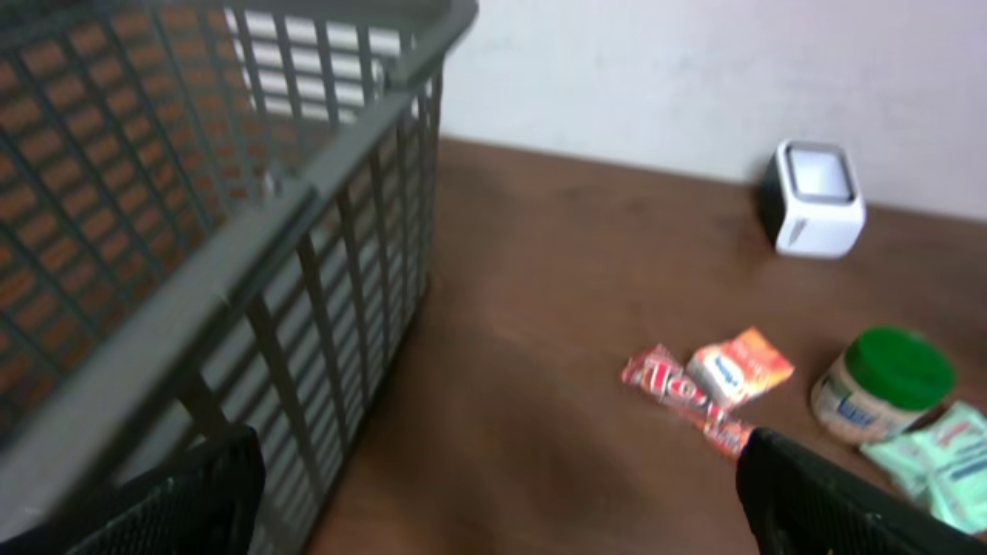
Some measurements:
| fingertip-to-red snack packet at <653, 372> distance | 364 mm |
| end effector lateral offset to the green lid at <899, 369> | 299 mm to the right |
| the green lid at <899, 369> depth along approach from the fingertips | 230 mm |
